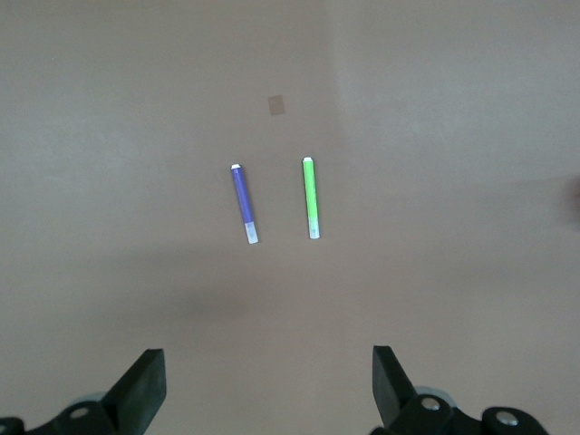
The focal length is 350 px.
Query: For my depth test, please say which of the surface at (130, 405) and the surface at (192, 131) is the farther object. Tell me briefly.
Result: It's the surface at (192, 131).
Query: Report the depth value at the surface at (554, 332). Tell me briefly.
Result: Close to 590 millimetres.
Query: What's the camera depth reading for the surface at (439, 166)? Tell me briefly.
Result: That's 565 millimetres.
Query: camera to the surface at (476, 279) distance pls
Tell me briefly.
Result: Roughly 585 millimetres from the viewpoint.
Query: Could you estimate how far the surface at (234, 45) is from the camera? Tell me briefly.
Result: The camera is 554 millimetres from the surface at (234, 45).
